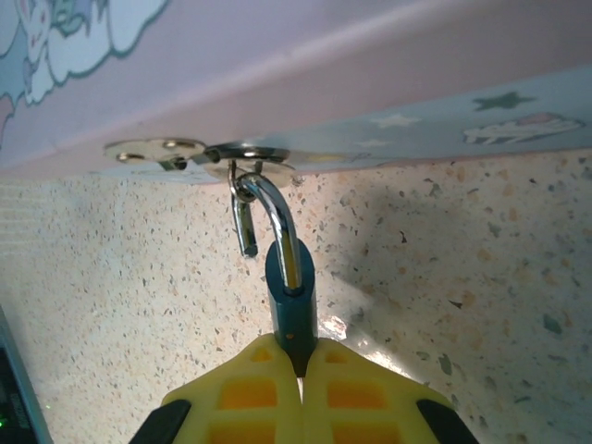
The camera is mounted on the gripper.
From the lens, the padlock at (293,301) is about 78 millimetres away.
Relative to the camera, pixel (532,255) sits at a depth of 80 millimetres.
The range from the camera to pixel (7,288) is 377 millimetres.
